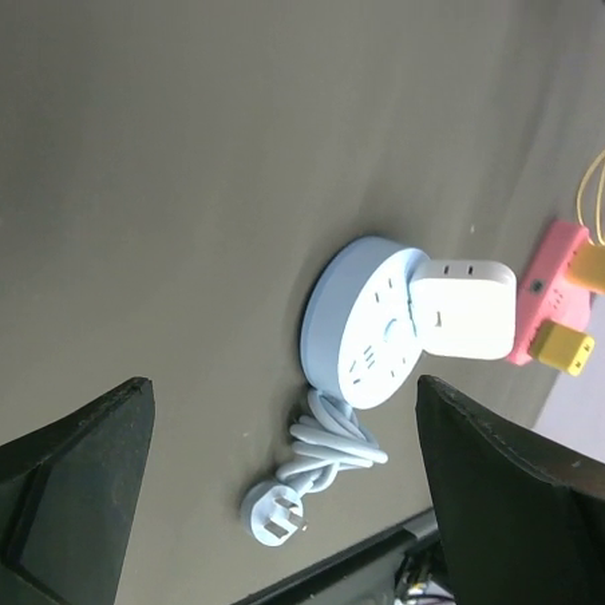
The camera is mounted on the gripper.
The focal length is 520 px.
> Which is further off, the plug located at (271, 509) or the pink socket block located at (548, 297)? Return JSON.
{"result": "pink socket block"}
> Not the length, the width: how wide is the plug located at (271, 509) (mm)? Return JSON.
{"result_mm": 38}
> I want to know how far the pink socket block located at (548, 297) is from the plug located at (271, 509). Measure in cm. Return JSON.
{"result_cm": 36}
